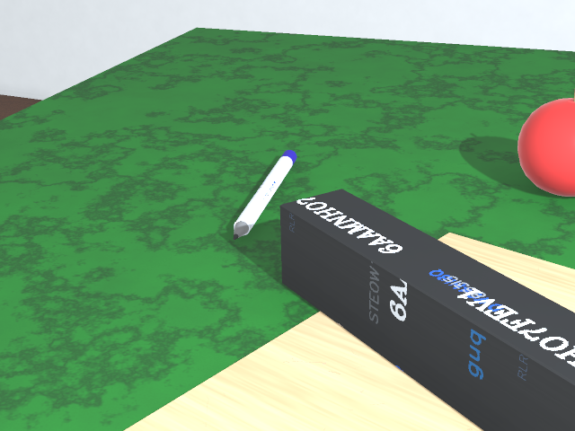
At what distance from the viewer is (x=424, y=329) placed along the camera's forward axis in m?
0.410

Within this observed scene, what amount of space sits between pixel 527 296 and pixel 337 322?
109mm

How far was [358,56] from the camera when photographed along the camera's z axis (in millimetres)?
986

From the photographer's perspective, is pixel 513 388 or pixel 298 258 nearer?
pixel 513 388

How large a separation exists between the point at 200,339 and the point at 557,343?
17.9cm

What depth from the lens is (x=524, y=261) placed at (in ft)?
1.756

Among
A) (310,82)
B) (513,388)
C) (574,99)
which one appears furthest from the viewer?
(310,82)

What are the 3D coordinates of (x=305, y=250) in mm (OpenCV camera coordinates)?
(9, 18, 485)

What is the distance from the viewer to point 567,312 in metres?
0.386

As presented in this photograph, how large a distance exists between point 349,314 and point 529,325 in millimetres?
108

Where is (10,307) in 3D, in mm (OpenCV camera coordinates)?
(-146, 49, 500)

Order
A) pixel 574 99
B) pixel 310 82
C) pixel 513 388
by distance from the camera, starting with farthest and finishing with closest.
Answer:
pixel 310 82 > pixel 574 99 > pixel 513 388

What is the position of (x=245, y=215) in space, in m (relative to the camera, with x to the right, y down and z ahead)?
(-0.026, 0.000, 0.579)

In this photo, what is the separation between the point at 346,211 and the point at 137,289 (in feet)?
0.404

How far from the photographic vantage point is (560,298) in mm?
495

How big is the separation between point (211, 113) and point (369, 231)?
37.5cm

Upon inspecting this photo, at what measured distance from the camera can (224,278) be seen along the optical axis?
1.723 feet

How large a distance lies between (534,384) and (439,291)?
6.3 centimetres

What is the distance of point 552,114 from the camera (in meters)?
0.600

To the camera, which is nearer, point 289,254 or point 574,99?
point 289,254

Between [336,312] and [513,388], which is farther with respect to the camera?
[336,312]

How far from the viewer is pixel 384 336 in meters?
0.440

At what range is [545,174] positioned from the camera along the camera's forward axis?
0.602m
